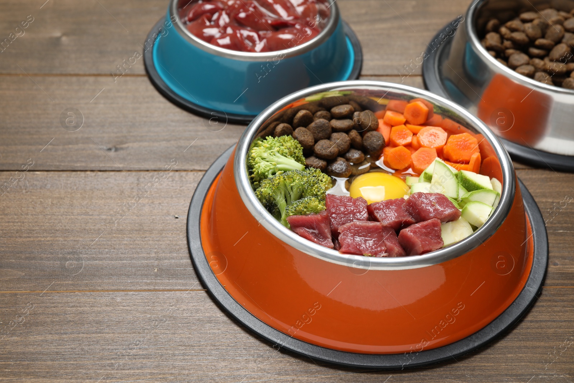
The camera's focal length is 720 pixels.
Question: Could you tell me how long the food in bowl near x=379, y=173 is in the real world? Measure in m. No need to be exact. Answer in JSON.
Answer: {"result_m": 0.16}

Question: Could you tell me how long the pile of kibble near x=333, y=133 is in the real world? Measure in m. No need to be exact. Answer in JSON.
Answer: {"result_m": 0.08}

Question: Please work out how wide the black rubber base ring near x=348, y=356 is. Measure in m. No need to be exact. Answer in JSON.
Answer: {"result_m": 0.19}

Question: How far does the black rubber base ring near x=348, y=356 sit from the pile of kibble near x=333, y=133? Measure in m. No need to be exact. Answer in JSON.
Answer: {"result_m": 0.16}

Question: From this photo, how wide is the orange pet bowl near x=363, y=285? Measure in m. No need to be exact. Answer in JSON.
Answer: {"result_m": 0.20}

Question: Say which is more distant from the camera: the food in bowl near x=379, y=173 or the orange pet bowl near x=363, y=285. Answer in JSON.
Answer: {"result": "food in bowl"}

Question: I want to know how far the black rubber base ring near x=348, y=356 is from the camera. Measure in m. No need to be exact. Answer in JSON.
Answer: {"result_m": 0.40}

